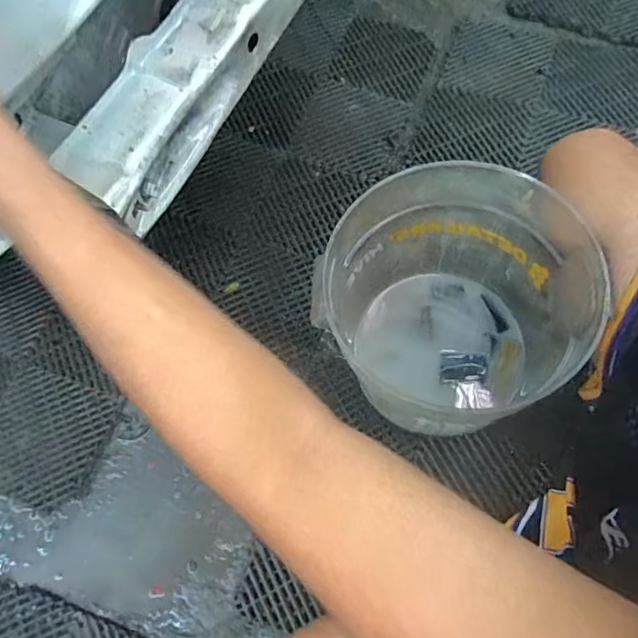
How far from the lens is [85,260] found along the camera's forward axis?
282mm

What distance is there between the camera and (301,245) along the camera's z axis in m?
0.950

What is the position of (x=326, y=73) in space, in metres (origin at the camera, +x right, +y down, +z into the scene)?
(0.015, -0.511, 1.093)

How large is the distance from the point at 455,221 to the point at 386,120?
416 mm

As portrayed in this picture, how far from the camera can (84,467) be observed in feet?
2.716

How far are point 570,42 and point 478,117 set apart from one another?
0.228 metres

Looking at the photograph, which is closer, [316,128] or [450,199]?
[450,199]

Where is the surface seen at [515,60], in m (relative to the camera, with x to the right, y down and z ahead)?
(0.390, -0.513, 1.043)

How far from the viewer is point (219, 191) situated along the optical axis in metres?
0.982

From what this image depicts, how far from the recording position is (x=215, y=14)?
54.7 centimetres

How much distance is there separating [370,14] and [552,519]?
1043 millimetres

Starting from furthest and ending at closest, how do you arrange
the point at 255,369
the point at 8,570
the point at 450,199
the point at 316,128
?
1. the point at 316,128
2. the point at 8,570
3. the point at 450,199
4. the point at 255,369

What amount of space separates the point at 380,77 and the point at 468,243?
500mm

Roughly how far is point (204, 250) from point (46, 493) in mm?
468

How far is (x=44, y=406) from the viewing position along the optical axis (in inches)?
34.23

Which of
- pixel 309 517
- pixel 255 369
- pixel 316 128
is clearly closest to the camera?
pixel 309 517

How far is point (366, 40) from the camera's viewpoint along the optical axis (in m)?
1.110

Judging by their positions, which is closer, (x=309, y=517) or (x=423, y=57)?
(x=309, y=517)

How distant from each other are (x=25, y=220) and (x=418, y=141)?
0.864m

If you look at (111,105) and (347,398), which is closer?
(111,105)

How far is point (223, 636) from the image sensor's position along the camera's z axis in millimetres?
735

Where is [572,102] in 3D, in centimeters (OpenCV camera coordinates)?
(48.7, -41.6, 101.0)

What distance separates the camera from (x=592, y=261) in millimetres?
597
